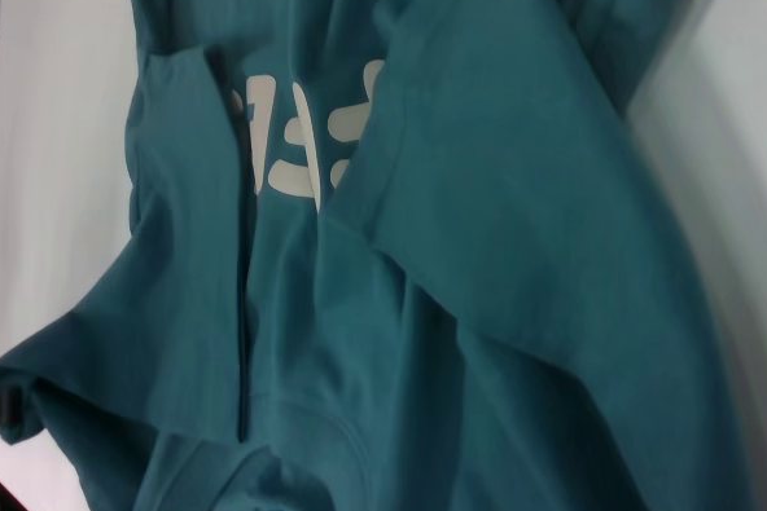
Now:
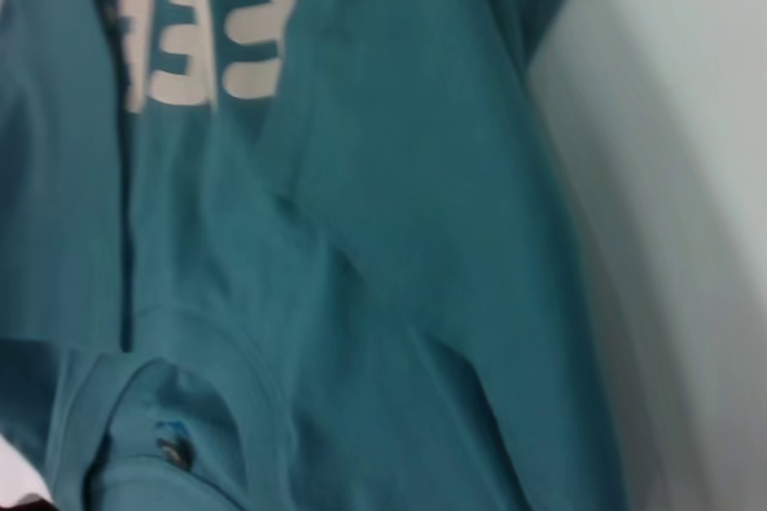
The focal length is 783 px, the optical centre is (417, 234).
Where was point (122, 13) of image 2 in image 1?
[248, 101]
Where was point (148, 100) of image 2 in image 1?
[267, 187]
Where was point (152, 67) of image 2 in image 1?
[273, 156]
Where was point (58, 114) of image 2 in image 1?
[183, 198]
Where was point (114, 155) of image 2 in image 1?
[236, 240]
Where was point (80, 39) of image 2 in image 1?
[206, 126]
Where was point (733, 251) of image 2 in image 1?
out of view
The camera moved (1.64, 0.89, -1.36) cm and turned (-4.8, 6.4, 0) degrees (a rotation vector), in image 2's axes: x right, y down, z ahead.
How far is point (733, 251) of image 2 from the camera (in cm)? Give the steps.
Match in image 1: out of view, so can't triangulate
Estimated depth ≈ 19.3 cm
